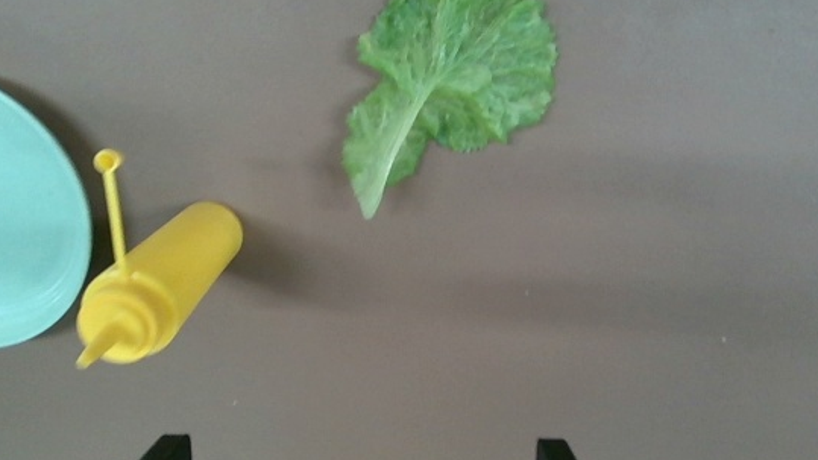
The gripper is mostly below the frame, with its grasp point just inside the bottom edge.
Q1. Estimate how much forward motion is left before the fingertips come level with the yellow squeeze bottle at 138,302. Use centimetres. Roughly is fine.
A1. 12 cm.

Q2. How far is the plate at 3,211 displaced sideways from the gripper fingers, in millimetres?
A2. 272 mm left.

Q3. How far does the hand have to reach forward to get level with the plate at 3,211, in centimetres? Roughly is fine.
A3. 26 cm.

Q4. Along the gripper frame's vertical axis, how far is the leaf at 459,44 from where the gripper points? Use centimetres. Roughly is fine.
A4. 15 cm up.

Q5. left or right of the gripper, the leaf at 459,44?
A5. Right.

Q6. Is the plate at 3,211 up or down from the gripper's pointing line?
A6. Up.

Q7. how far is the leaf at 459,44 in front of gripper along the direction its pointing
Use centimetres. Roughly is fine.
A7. 22 cm.

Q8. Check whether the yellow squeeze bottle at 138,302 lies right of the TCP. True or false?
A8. False.

